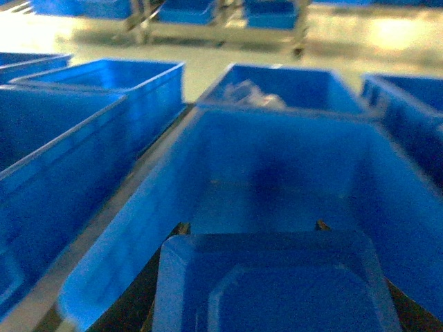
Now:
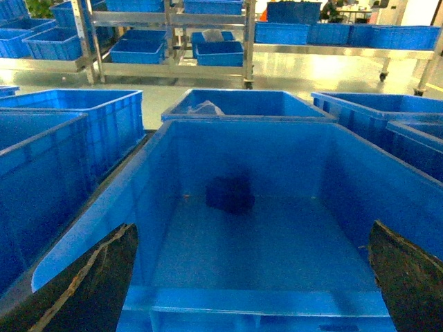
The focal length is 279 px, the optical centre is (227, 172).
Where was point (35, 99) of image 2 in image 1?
[86, 70]
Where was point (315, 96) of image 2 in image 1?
[366, 78]
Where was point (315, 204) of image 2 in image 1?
[342, 204]
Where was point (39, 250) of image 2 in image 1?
[82, 224]
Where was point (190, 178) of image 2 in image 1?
[219, 165]
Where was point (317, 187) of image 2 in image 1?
[346, 186]
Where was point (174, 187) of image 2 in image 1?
[202, 175]
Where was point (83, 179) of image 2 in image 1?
[122, 158]
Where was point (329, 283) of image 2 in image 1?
hidden
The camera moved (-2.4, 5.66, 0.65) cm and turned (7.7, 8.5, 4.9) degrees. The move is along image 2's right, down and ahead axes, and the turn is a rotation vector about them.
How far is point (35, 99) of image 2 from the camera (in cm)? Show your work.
Match in image 1: (86, 70)
Lens distortion: small
Corrected for the turn = (86, 70) rotated by (-7.7, -8.5, -4.9) degrees = (29, 118)
Shift in y = 118 - 99 = 19 px
Pixels from centre = 118 - 172 = -54 px
Depth = (focal length * move down - pixels from centre * move ahead) / shift = (279 * 5.66 - (-54) * 0.65) / 19 = (1579.14 - (-35.1)) / 19 = 1614.24 / 19 = 85.0 cm
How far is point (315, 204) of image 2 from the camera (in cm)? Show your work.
Match in image 1: (342, 204)
Lens distortion: small
Corrected for the turn = (342, 204) rotated by (-7.7, -8.5, -4.9) degrees = (302, 232)
Shift in y = 232 - 204 = 28 px
Pixels from centre = 232 - 172 = 60 px
Depth = (focal length * move down - pixels from centre * move ahead) / shift = (279 * 5.66 - 60 * 0.65) / 28 = (1579.14 - 39) / 28 = 1540.14 / 28 = 55.0 cm
